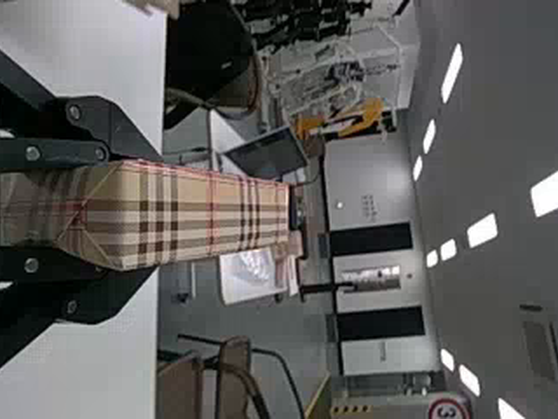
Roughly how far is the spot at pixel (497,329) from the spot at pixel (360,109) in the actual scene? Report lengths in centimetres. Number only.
383.5

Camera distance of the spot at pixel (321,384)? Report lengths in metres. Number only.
7.003

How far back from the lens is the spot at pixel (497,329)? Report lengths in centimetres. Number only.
465.5

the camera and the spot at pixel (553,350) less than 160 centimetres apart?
nope

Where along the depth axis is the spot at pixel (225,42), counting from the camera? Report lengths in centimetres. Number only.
137.9

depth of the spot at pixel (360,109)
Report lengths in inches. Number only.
240.7

